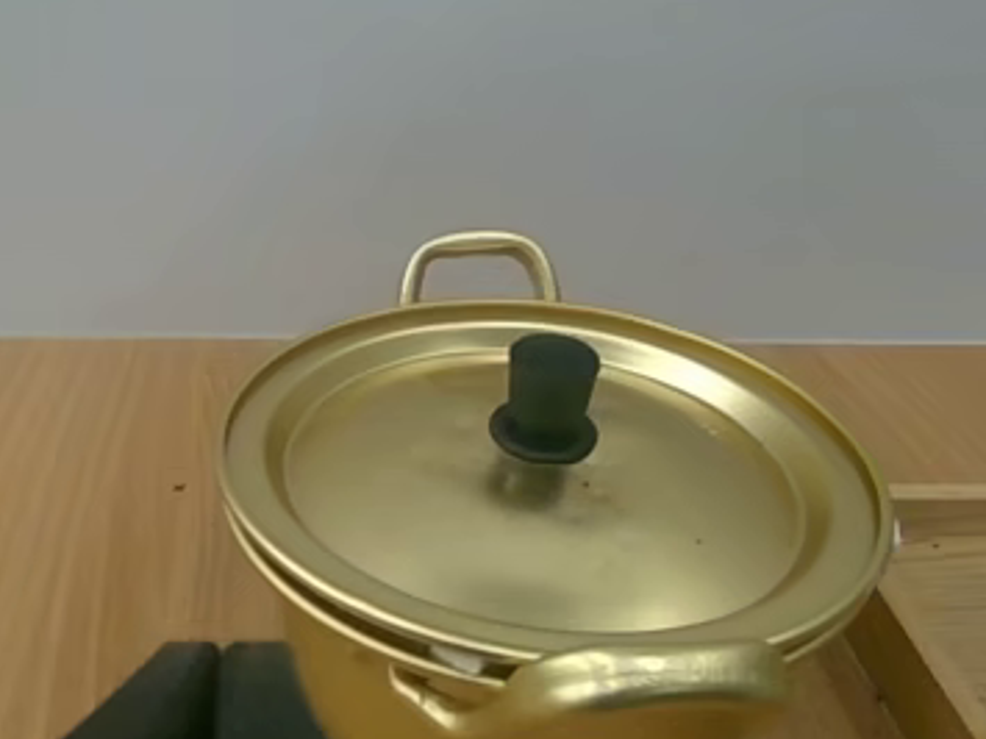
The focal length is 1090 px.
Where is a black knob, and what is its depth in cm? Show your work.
Position in the image: (540, 426)
Edge pixels: (541, 462), (546, 335)
Apparent span = √((546 − 541)² + (462 − 335)²) = 127 px
Actual span ≈ 3.2 cm
Depth = focal length × actual span / apparent span = 1090 × 3.2 / 127 = 27.5 cm
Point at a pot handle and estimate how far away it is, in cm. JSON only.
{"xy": [740, 676], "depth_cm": 19.0}
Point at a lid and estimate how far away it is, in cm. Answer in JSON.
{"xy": [498, 476], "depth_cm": 27.0}
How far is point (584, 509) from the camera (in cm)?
25.9
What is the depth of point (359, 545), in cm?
25.3
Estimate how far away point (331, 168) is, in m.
0.45
